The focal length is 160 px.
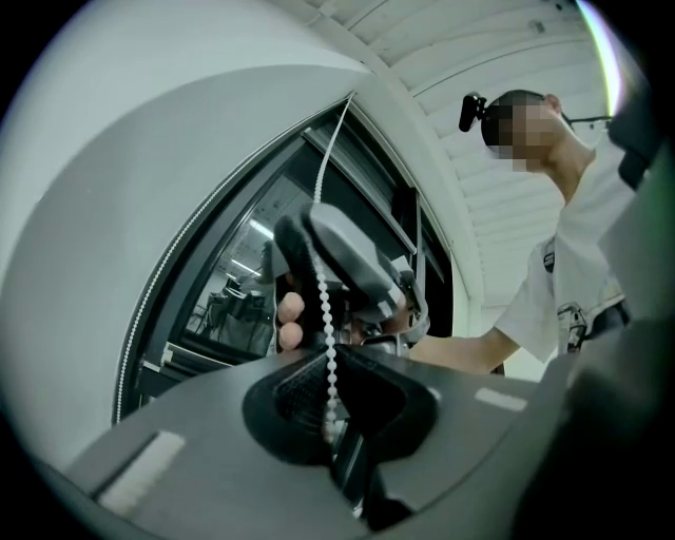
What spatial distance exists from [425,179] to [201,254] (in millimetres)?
1432

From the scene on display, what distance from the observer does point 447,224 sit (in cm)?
136.0

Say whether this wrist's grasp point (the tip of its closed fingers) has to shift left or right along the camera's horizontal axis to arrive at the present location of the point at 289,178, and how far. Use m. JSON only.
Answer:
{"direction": "left", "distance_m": 0.144}

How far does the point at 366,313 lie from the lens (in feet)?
0.44

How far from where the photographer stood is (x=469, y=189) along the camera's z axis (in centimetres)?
120.6

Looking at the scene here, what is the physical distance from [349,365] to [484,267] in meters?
3.03

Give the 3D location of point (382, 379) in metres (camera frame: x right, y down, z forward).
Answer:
(0.021, 0.052, 0.064)

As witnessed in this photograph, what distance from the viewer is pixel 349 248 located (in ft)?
0.32

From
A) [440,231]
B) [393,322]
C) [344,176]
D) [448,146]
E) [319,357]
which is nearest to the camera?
[319,357]

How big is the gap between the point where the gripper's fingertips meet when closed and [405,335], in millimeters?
50

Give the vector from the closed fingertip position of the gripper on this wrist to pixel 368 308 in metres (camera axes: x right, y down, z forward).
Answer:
(0.018, -0.019, 0.019)

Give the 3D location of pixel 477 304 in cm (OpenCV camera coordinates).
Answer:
(263.2, 69.1, 240.4)

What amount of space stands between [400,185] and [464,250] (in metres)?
1.23

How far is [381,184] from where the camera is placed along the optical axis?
113.2 centimetres

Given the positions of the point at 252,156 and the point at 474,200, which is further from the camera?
the point at 474,200

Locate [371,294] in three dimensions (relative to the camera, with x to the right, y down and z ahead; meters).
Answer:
(0.026, 0.021, 0.119)

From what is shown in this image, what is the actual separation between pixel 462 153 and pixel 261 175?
1.60m

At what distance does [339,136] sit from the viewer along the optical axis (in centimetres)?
88.9

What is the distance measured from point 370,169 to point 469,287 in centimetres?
246.4

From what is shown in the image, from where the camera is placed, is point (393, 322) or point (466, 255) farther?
point (466, 255)

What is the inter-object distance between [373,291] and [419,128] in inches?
53.60

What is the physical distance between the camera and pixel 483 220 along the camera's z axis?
55.68 inches

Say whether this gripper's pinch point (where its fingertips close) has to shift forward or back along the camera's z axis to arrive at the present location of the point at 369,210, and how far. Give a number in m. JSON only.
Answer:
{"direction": "forward", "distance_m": 0.553}

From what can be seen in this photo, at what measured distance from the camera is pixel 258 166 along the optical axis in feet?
1.01

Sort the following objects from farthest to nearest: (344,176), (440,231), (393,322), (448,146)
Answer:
(440,231) > (448,146) > (344,176) > (393,322)

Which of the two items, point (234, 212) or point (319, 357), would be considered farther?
point (234, 212)

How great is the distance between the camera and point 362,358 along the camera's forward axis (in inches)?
3.23
